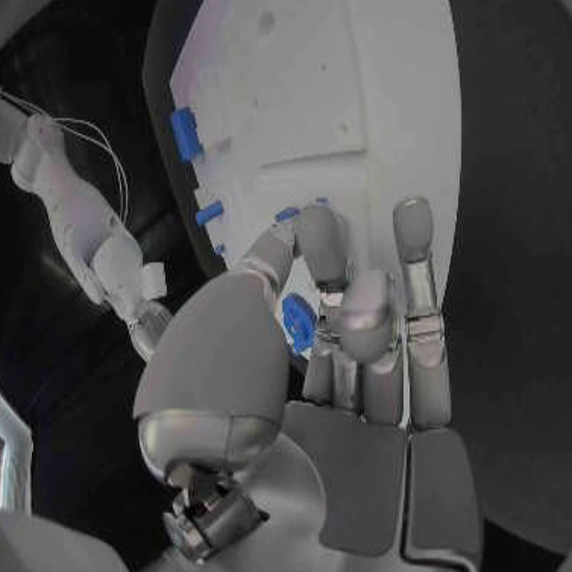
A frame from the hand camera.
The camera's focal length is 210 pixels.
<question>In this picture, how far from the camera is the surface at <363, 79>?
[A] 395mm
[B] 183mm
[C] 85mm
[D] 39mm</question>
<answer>[C] 85mm</answer>
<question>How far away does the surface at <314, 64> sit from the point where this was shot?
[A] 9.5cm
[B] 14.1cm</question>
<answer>[A] 9.5cm</answer>
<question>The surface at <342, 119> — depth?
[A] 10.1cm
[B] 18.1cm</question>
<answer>[A] 10.1cm</answer>
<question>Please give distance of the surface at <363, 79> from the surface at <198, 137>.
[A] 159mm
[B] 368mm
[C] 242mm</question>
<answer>[C] 242mm</answer>
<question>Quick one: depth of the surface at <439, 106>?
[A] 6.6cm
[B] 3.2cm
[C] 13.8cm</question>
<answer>[A] 6.6cm</answer>
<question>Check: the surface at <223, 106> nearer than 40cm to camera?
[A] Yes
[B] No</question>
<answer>[A] Yes</answer>
